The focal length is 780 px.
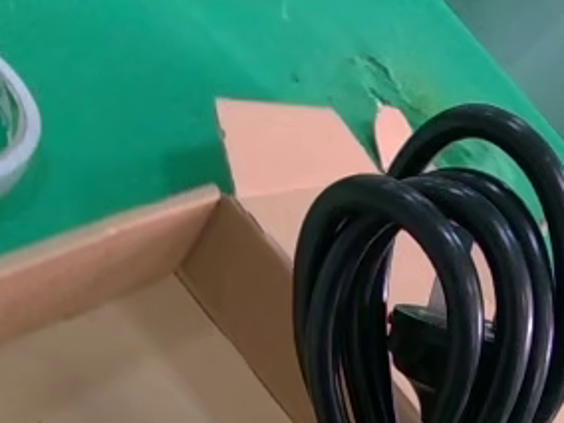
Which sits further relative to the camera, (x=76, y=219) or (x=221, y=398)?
(x=76, y=219)

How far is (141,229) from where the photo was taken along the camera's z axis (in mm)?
290

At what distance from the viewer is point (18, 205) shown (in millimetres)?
328

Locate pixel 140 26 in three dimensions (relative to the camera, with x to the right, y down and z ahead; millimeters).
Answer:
(-75, -98, 443)

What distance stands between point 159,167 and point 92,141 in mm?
32

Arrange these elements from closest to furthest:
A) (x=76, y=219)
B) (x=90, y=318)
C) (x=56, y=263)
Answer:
(x=56, y=263) → (x=90, y=318) → (x=76, y=219)

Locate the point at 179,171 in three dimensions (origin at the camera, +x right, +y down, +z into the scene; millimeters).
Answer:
(-48, -18, 388)

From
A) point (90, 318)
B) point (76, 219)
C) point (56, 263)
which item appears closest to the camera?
point (56, 263)

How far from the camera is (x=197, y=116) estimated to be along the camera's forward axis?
1.378 feet

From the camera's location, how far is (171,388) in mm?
305

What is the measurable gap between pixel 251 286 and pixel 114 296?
2.15 inches

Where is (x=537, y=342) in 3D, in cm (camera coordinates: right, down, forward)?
(3.9, 2.0, 11.6)

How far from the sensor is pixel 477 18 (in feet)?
9.187

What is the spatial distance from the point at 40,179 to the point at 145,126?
2.77 inches

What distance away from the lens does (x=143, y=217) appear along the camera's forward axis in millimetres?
287

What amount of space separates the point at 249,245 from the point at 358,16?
1.031 feet

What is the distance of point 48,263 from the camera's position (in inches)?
10.15

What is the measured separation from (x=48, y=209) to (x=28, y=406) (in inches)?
3.62

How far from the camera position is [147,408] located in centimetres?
29.5

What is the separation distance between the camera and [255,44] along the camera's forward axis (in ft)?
1.607

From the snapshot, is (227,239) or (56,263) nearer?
(56,263)

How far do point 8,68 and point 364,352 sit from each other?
0.880ft
